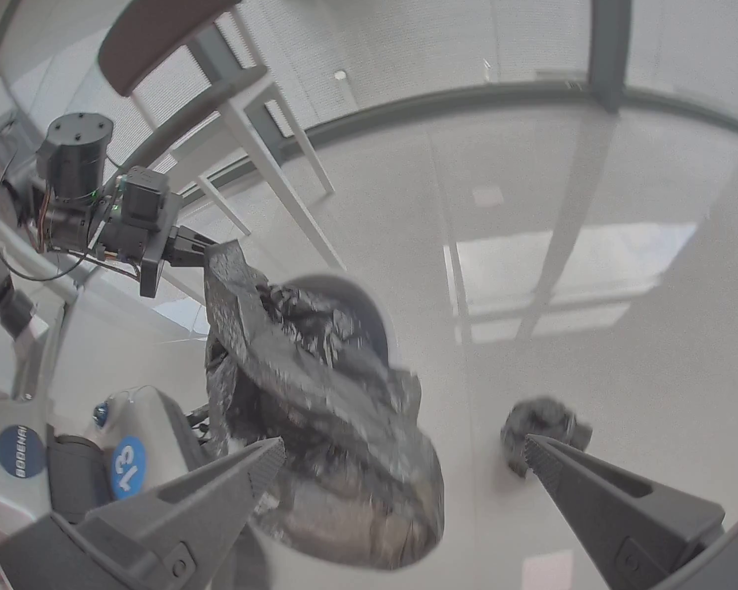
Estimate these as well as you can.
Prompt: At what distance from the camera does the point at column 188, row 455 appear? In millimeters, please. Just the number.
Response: 290

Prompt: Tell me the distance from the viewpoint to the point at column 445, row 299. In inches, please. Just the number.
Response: 19.4

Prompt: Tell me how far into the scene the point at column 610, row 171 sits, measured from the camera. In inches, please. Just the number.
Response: 20.4

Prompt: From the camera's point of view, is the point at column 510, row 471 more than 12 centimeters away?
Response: Yep

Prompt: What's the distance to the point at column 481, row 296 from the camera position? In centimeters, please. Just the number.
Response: 46.8

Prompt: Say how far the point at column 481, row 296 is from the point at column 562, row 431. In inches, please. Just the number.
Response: 12.3

